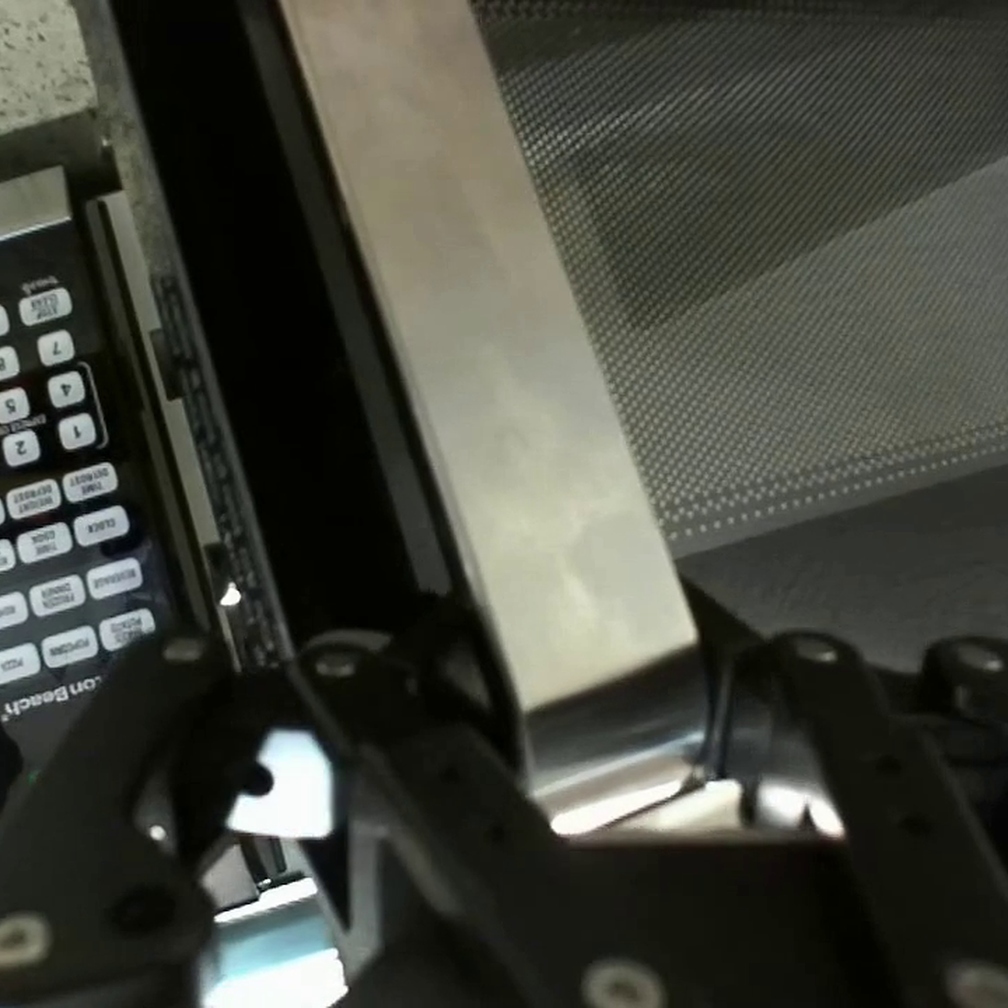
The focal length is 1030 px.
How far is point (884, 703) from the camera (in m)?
0.11
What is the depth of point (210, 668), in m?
0.12
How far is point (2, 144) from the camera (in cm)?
37.5
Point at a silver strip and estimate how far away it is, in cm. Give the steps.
Location: (527, 450)
Endpoints: (412, 407), (591, 344)
Apparent size = √((591 - 412)² + (407 - 344)²) = 190 px
Real size ≈ 3.0 cm
Distance from the camera = focal length · real size / apparent size = 1030 · 3.0 / 190 = 16.3 cm
